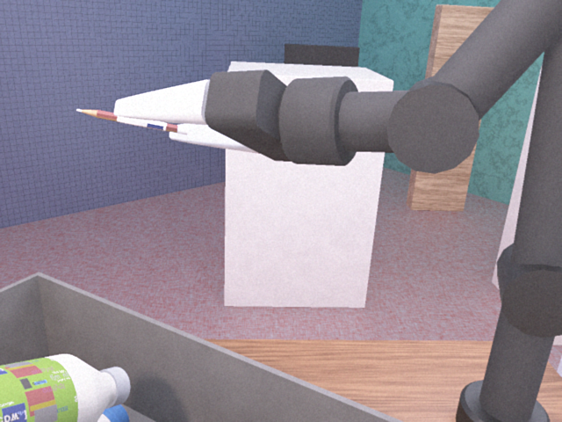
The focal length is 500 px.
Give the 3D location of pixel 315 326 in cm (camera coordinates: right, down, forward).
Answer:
(13.9, 46.2, 199.4)

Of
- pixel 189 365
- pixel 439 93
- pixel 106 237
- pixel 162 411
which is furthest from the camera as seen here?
pixel 106 237

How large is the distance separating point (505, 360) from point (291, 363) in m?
0.241

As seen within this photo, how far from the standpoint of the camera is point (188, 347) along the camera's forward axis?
0.440m

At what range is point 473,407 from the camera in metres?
0.493

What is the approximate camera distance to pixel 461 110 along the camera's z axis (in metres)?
0.346

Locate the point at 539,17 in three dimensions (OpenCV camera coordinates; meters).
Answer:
(0.179, -0.134, 0.344)

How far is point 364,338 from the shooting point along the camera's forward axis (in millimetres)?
1938

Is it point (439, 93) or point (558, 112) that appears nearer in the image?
point (439, 93)

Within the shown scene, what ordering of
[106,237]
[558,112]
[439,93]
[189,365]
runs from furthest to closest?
[106,237] → [189,365] → [558,112] → [439,93]

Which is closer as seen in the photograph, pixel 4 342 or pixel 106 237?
pixel 4 342

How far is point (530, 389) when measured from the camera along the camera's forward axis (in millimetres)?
461

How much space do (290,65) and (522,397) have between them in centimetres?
186.3

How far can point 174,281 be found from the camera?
89.27 inches

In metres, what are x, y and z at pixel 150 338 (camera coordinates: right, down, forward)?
(-0.121, 0.119, 0.462)

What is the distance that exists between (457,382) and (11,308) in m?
0.493

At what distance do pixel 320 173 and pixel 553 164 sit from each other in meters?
1.518

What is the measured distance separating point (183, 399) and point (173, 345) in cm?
5.7

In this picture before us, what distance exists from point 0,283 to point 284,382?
7.135ft

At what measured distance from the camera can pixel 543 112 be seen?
1.274ft

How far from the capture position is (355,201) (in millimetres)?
1953

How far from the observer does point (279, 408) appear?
1.334 feet
